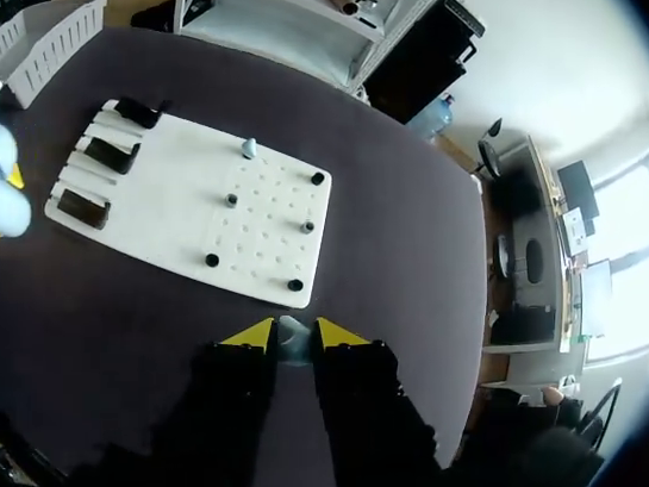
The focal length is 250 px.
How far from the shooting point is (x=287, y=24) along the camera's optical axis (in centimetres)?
126.0

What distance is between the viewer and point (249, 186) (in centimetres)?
24.2

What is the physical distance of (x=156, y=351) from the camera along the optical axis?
173mm

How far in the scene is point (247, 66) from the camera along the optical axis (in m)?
0.289

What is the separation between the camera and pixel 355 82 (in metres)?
1.231

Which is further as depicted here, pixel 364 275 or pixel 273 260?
pixel 364 275

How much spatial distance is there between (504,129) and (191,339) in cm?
244.1

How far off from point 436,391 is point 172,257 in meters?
0.387

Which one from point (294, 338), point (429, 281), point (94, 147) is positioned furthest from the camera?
point (429, 281)

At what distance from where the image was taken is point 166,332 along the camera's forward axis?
182 mm

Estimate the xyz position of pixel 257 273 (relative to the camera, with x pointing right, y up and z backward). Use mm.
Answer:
(-61, -28, -228)

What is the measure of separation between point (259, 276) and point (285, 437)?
0.577 feet

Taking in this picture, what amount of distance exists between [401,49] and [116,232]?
5.410 ft

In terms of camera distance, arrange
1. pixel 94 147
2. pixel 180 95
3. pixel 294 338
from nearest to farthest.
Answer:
pixel 294 338
pixel 94 147
pixel 180 95

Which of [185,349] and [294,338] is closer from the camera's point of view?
[294,338]

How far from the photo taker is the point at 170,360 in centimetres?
17.7

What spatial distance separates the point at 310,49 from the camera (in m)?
1.270

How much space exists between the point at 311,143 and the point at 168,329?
26.5cm

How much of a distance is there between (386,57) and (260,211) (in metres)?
1.638

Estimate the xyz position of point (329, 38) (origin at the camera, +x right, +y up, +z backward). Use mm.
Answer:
(70, 1438, -1344)

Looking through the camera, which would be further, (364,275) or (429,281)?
(429,281)

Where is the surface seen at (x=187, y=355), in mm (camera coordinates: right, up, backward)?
(-120, -103, -186)

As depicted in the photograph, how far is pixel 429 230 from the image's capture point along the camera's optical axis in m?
0.365
